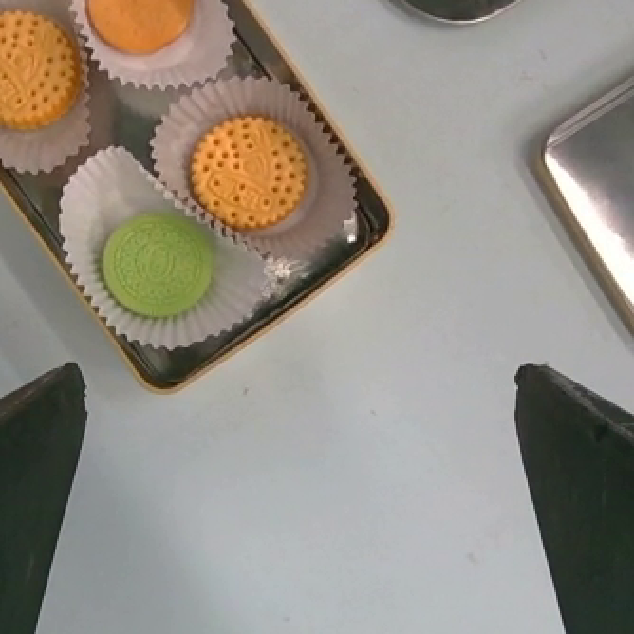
In this image, should the gripper shift left or right to widen the gap between itself and the round orange cookie at (247, 164)?
right
From the camera's viewpoint, is the green cookie at (158, 259) to the left of the gripper? Reply YES or NO.
YES.
